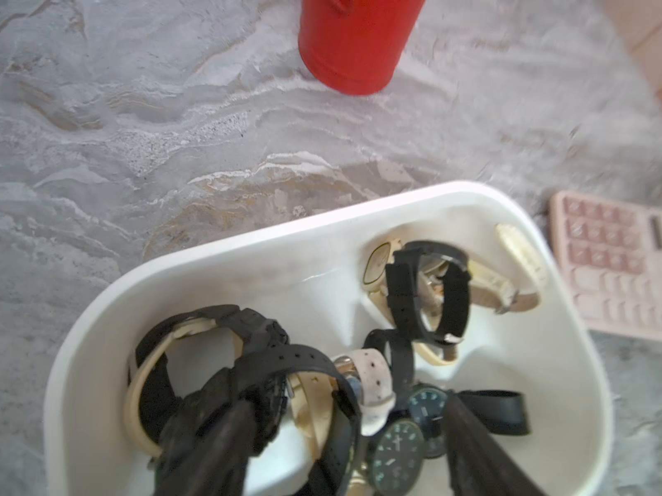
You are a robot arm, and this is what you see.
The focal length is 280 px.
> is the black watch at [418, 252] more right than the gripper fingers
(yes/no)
yes
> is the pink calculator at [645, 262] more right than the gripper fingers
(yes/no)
yes
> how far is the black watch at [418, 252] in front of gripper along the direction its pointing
Around 7.5 centimetres to go.
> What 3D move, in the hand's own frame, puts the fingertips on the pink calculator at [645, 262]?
You'd move 26.6 centimetres right, 3.1 centimetres down and 15.6 centimetres forward.
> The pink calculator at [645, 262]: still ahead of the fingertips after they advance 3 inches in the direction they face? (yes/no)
yes
